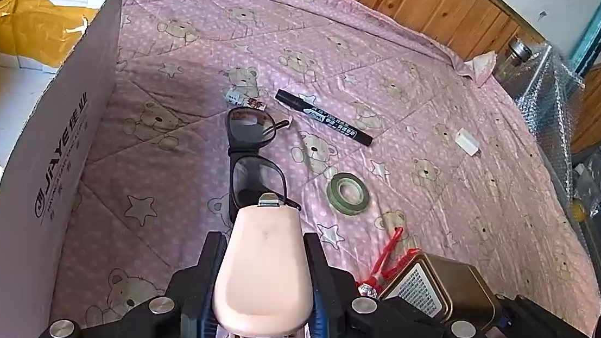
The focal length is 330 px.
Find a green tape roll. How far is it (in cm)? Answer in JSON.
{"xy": [344, 186], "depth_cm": 35.3}
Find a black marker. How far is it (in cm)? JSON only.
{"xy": [290, 100], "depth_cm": 40.1}
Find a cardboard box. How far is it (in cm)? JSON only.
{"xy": [0, 70], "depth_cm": 29.0}
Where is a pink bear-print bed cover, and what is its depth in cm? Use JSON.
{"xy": [212, 24], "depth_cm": 46.5}
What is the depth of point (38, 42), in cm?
28.1
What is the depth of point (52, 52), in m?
0.294
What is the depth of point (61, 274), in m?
0.207
